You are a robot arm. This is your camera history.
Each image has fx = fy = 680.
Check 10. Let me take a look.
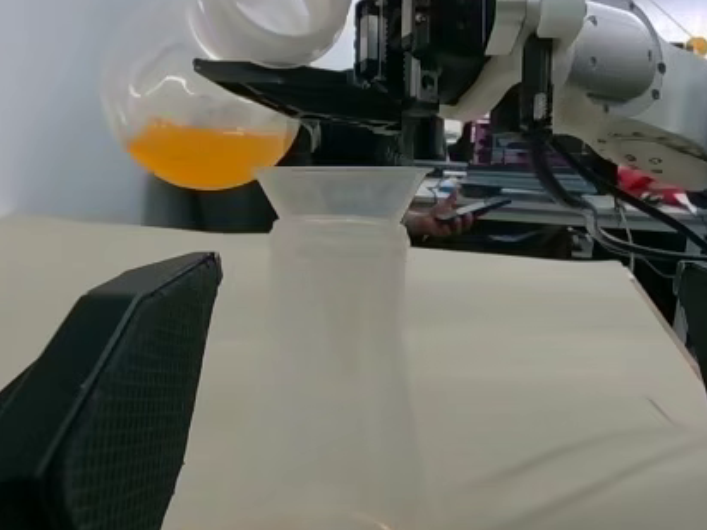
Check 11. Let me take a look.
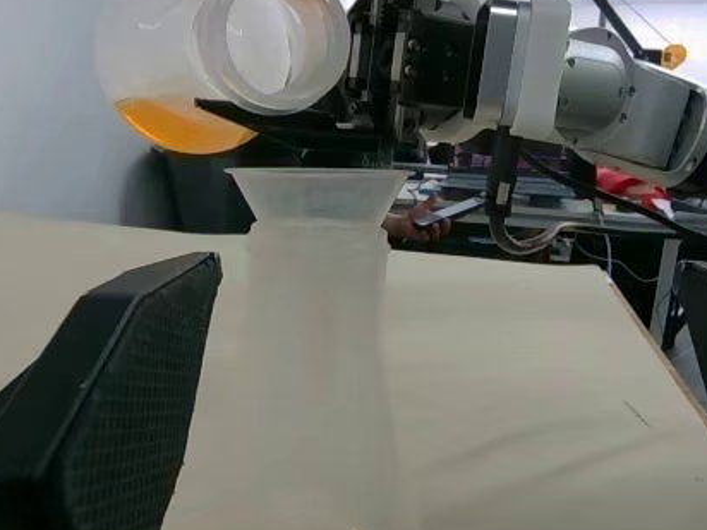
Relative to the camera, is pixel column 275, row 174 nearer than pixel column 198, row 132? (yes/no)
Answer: Yes
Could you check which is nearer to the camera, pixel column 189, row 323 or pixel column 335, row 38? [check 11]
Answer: Pixel column 189, row 323
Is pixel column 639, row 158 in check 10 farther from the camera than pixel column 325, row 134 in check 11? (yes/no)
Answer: Yes
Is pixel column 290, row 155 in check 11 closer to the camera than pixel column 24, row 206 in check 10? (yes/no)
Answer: Yes
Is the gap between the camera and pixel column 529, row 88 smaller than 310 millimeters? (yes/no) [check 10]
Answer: Yes
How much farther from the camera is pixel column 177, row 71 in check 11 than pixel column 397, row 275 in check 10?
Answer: 43 millimeters
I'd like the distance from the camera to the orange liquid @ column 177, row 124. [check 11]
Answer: 276 millimeters
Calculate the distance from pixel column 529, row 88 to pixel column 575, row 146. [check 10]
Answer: 104 millimeters
